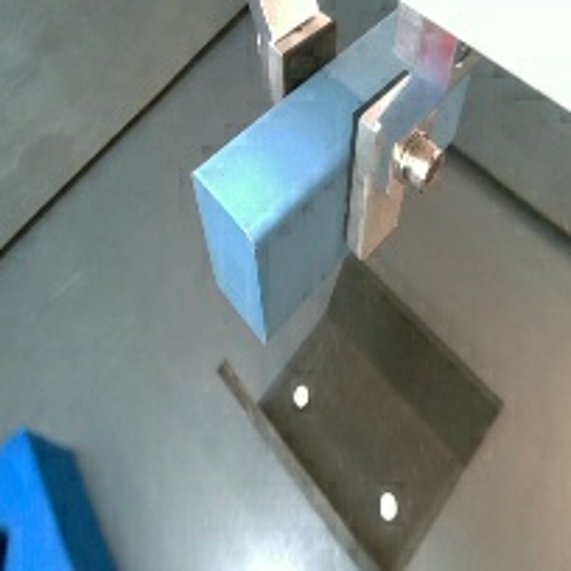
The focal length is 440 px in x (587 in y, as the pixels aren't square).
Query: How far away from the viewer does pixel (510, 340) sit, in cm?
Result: 29.1 cm
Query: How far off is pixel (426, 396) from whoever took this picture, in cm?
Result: 27.2 cm
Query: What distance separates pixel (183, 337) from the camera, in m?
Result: 0.340 m
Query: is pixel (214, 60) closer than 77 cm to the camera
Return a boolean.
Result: true
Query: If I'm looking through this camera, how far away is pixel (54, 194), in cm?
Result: 41.1 cm
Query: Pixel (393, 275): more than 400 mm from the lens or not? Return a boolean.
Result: false
